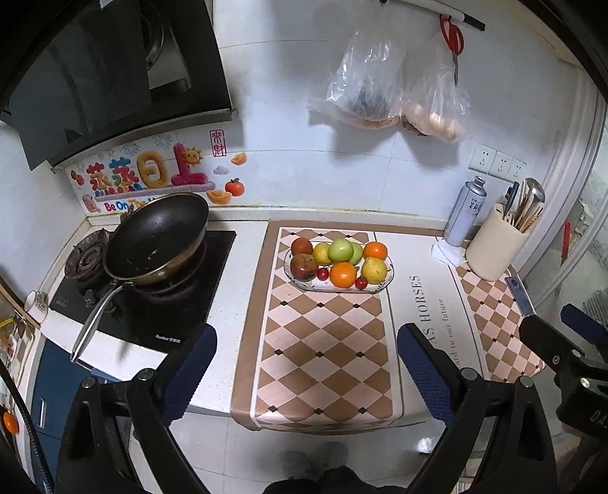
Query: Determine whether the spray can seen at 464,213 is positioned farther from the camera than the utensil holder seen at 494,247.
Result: yes
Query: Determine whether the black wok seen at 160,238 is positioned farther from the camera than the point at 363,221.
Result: no
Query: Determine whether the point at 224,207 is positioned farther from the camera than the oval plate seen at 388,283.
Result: yes
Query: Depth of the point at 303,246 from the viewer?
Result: about 567mm
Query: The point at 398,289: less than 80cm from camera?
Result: yes
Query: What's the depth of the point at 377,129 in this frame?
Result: about 473mm
